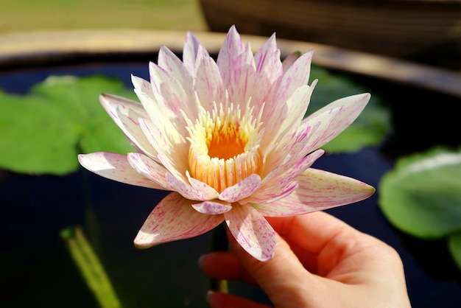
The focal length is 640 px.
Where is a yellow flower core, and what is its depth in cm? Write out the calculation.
Pixel: (224, 146)
Edge pixels: (213, 187), (237, 105)
Apparent size = √((237 − 213)² + (187 − 105)²) = 85 px
True size ≈ 3.6 cm
Depth = focal length × true size / apparent size = 640 × 3.6 / 85 = 27.1 cm
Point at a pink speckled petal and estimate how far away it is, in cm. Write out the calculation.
Pixel: (317, 194)
Edge pixels: (257, 208), (372, 187)
Apparent size = √((372 − 257)² + (208 − 187)²) = 117 px
True size ≈ 4.7 cm
Depth = focal length × true size / apparent size = 640 × 4.7 / 117 = 25.7 cm
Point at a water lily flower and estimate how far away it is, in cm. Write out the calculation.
Pixel: (227, 144)
Edge pixels: (81, 155), (372, 188)
Apparent size = √((372 − 81)² + (188 − 155)²) = 293 px
True size ≈ 12.0 cm
Depth = focal length × true size / apparent size = 640 × 12.0 / 293 = 26.2 cm
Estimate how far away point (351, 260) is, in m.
0.283
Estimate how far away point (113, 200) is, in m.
0.418
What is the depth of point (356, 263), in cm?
27.9
